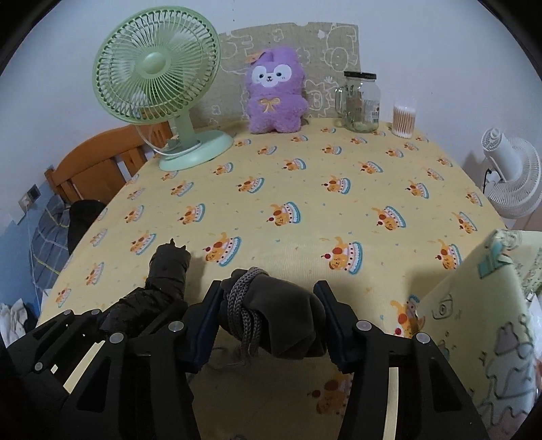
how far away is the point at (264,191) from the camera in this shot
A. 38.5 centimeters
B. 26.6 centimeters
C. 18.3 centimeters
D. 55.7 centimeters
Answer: B
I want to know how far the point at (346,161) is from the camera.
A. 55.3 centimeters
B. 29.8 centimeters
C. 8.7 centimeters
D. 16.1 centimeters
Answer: B
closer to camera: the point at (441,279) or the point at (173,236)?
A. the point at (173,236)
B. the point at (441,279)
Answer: B
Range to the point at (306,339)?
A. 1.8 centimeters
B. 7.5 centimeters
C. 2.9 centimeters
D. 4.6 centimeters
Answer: B
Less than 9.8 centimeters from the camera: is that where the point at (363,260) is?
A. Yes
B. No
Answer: B
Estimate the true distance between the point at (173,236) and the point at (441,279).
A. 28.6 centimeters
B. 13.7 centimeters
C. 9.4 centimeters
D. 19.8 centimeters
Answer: A
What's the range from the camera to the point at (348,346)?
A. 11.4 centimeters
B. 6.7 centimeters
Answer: B
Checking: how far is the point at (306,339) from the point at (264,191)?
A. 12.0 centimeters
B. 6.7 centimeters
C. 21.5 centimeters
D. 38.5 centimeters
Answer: C
